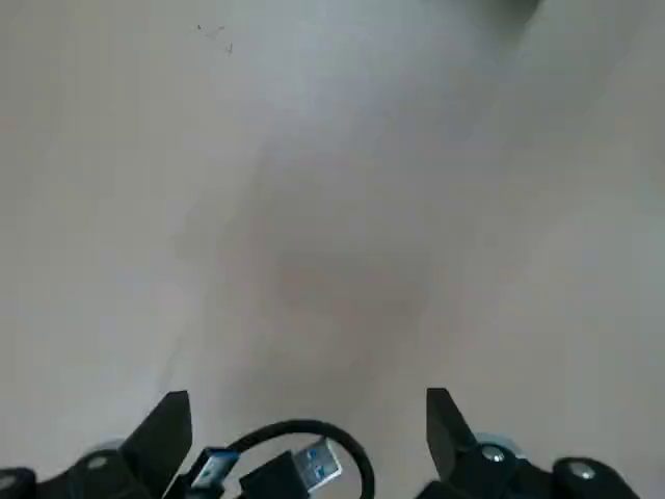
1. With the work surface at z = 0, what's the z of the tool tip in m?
approximately 0.201 m
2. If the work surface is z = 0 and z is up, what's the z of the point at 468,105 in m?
approximately 0.000 m
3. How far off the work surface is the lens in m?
approximately 0.344 m
